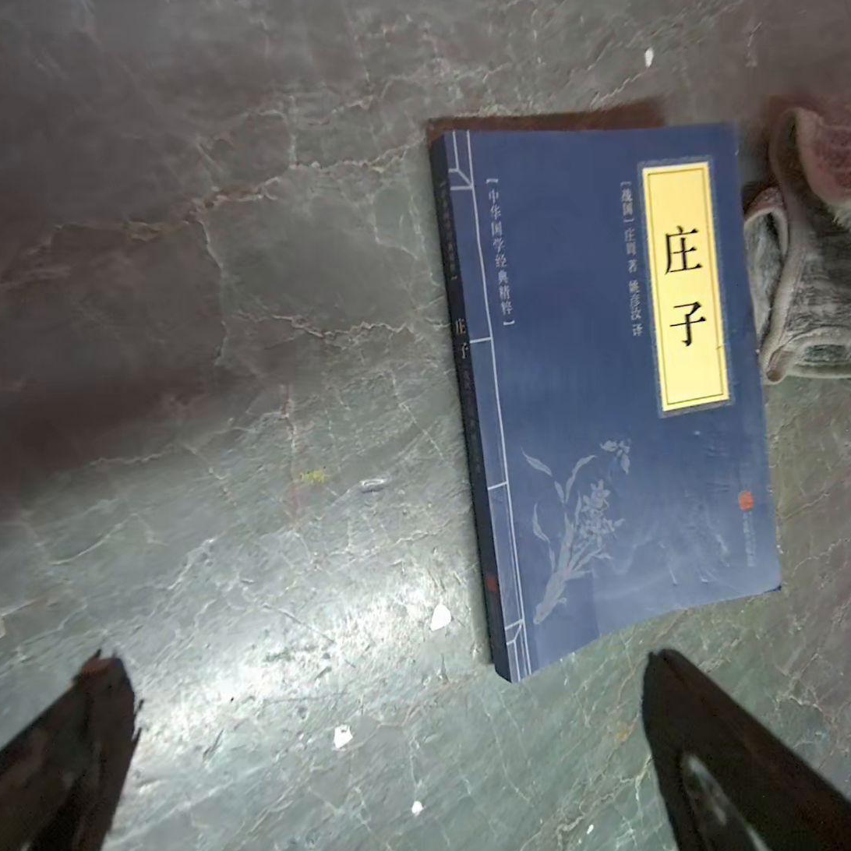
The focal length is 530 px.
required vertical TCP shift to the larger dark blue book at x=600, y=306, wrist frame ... Up 2 cm
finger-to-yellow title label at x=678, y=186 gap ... 22 cm
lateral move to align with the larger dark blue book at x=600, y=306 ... Right 8 cm
